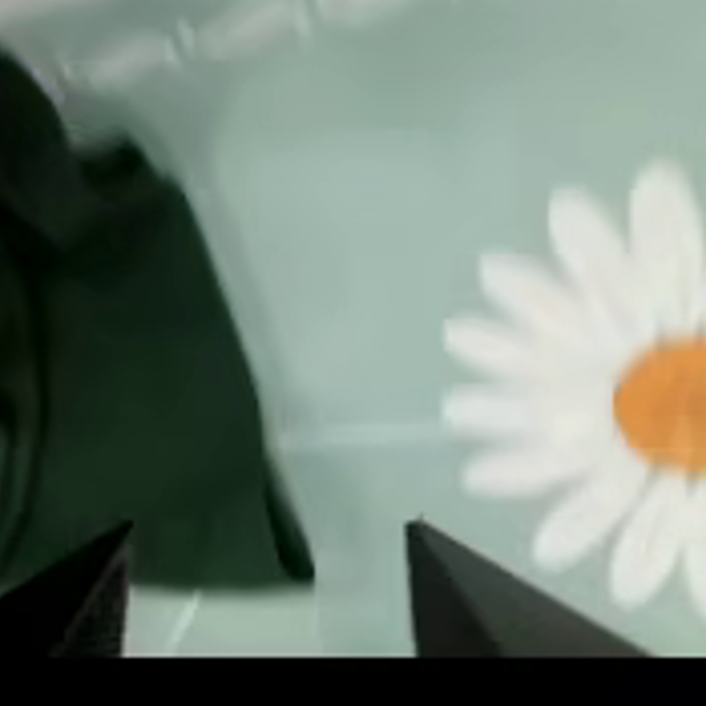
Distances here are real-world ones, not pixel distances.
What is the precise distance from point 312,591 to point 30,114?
162mm

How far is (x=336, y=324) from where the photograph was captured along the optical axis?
0.242 m

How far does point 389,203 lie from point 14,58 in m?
0.105

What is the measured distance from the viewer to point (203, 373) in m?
0.258

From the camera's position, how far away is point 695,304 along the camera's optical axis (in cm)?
21.3

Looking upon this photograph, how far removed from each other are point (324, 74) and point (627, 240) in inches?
3.07

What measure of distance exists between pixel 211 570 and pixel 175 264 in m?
0.102

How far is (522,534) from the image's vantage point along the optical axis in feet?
0.825

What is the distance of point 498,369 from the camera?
0.233 meters

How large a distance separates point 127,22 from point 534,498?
0.518ft

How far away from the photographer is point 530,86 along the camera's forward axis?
20.6cm

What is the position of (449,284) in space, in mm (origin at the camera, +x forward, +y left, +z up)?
(228, -23, 17)

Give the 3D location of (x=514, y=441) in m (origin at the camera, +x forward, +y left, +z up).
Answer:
(0.240, -0.041, -0.023)

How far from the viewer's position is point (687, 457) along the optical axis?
0.226 meters

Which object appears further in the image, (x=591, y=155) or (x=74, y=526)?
(x=74, y=526)

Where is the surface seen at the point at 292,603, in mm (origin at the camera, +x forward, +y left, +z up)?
(290, 19, -79)

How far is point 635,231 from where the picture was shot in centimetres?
21.1

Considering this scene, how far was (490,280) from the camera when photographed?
225mm

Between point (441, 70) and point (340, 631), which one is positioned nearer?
point (441, 70)

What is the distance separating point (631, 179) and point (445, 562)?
94mm
